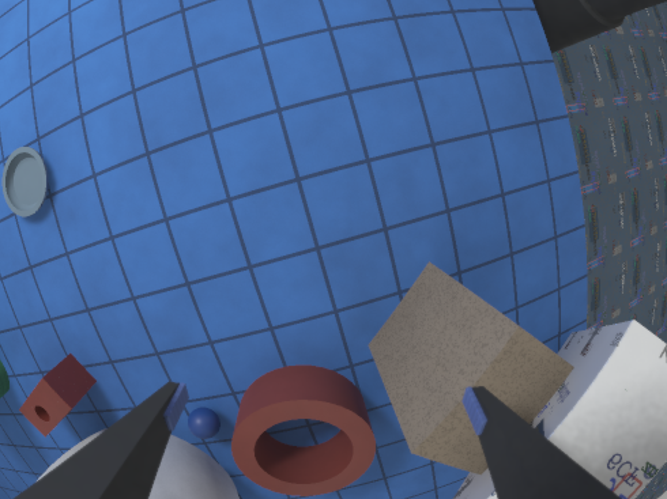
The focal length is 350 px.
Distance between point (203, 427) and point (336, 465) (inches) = 4.5 inches
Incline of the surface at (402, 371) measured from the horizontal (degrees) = 90°
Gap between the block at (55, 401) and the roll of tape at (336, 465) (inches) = 5.5 inches
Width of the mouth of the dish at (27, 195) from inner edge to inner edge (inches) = 2.0 inches
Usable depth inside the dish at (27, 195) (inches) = 0.3 inches
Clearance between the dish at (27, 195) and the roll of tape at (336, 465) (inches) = 9.1 inches
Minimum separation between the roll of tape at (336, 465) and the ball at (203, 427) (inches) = 0.6 inches
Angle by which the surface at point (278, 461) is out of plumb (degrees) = 0°
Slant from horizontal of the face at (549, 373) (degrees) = 0°
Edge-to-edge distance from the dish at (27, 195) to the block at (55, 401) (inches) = 5.1 inches
